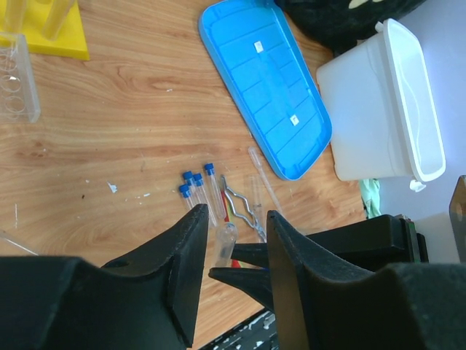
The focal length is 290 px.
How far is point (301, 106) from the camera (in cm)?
60.0
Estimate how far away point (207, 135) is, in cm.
43.3
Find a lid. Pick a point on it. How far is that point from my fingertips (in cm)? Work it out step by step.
Where the fingertips would meet: at (236, 213), depth: about 14.9 cm
Lid: at (413, 92), depth: about 68.7 cm
Forward = object depth - fingertip depth = 68.7 - 14.9 = 53.8 cm
Right of the fingertips: about 43.0 cm
Down from the fingertips: about -22.5 cm
Distance = sqrt(forward^2 + right^2 + down^2) = sqrt(53.8^2 + 43.0^2 + (-22.5)^2) = 72.5 cm
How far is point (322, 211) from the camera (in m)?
0.614
